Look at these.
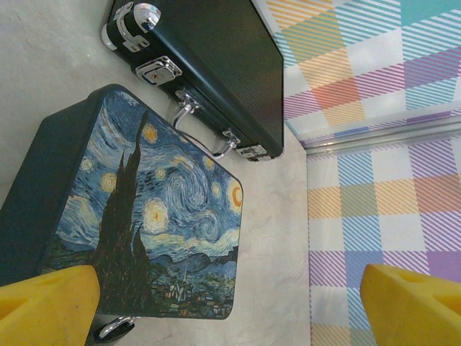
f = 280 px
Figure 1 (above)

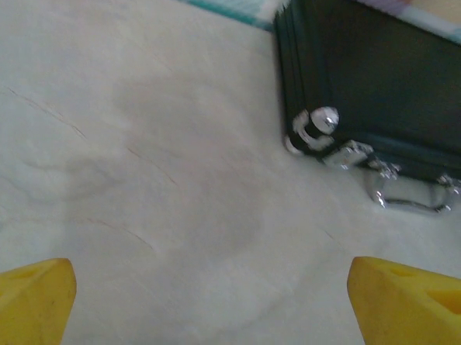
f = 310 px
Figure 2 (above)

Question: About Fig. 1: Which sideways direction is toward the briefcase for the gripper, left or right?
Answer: left

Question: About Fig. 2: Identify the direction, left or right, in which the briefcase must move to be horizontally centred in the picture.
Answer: left

